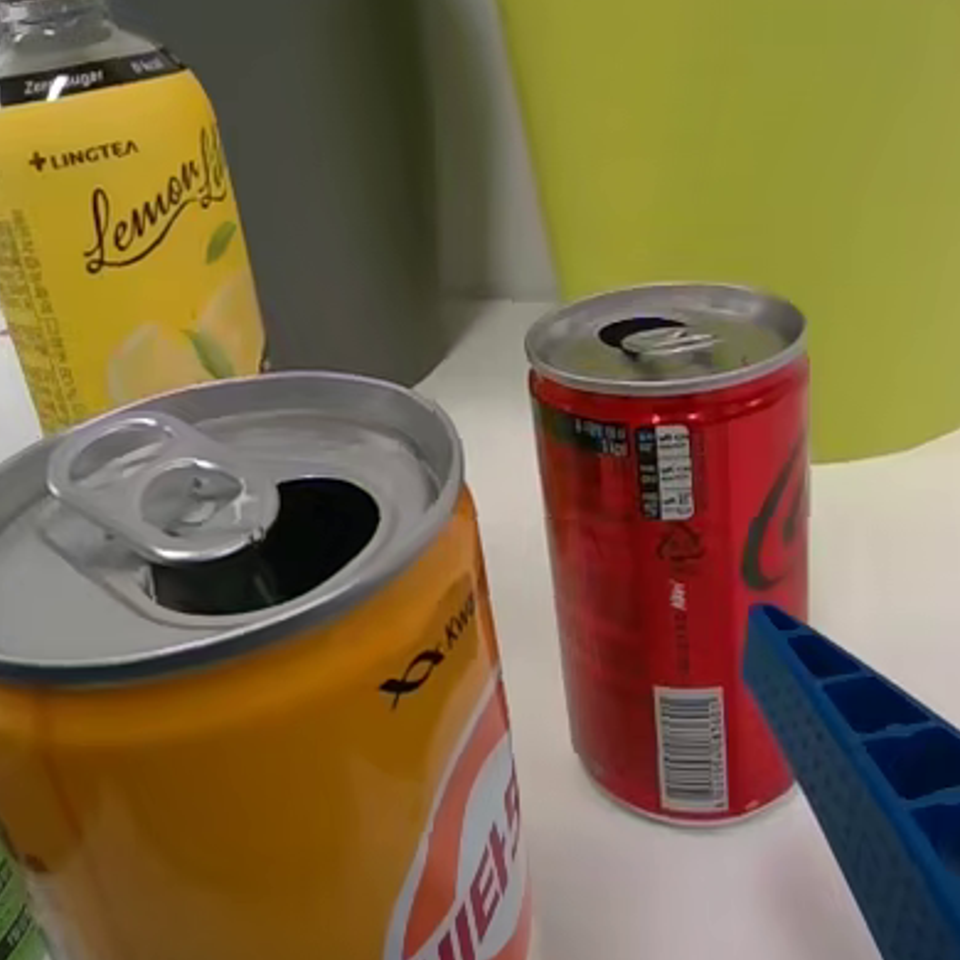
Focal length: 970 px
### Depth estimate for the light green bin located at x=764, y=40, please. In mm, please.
around 273 mm

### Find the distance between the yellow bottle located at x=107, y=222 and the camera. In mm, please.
around 218 mm

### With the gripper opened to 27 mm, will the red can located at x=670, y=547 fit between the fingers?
no

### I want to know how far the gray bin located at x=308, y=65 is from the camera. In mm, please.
around 359 mm

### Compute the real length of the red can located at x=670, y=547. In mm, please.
around 112 mm

